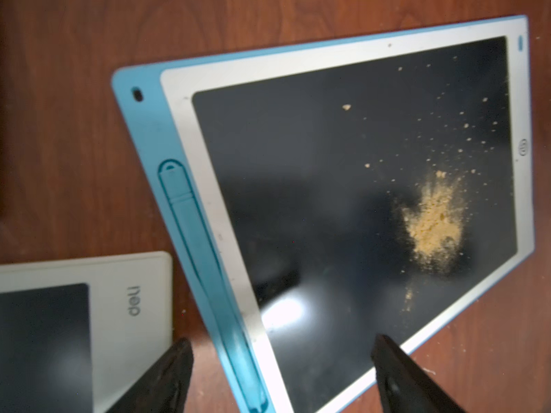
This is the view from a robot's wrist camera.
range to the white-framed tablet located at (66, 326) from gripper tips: 3.2 in
